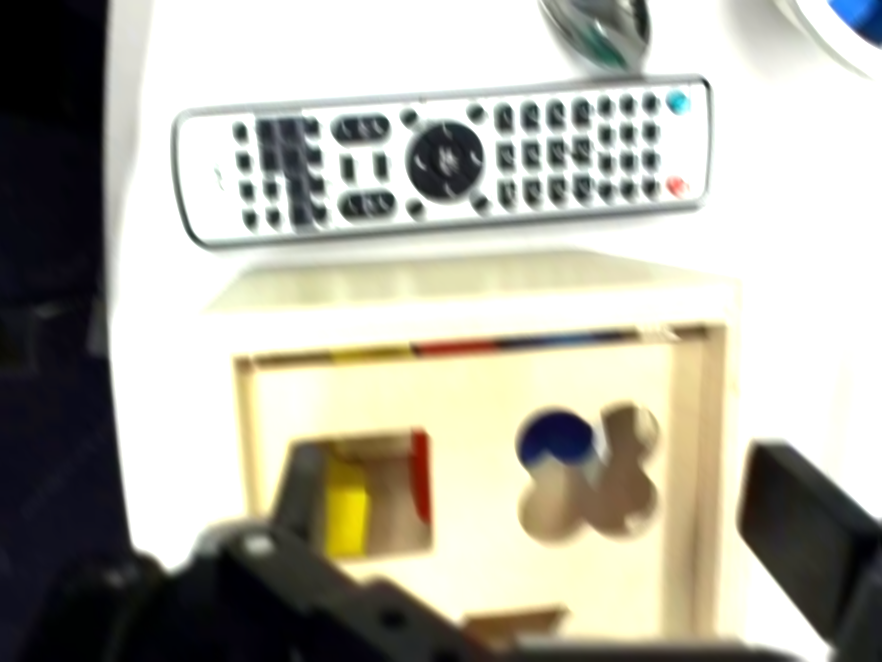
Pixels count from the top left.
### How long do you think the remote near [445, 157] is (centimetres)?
20.2 centimetres

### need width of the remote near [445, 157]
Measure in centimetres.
4.7 centimetres

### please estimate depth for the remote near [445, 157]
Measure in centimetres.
28.2 centimetres

